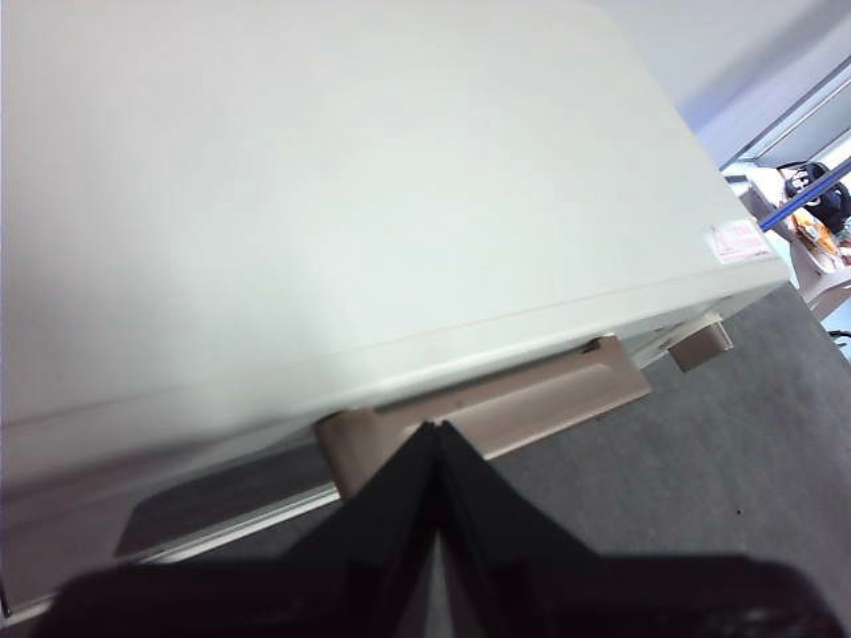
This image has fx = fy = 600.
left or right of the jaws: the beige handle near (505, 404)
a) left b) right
b) right
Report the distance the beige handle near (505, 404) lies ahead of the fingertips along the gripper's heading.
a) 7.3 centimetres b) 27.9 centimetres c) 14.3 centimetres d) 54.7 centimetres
a) 7.3 centimetres
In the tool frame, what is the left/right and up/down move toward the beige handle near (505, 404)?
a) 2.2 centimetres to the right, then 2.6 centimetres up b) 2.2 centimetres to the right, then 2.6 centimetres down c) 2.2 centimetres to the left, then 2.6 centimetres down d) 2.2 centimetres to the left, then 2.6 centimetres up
b) 2.2 centimetres to the right, then 2.6 centimetres down
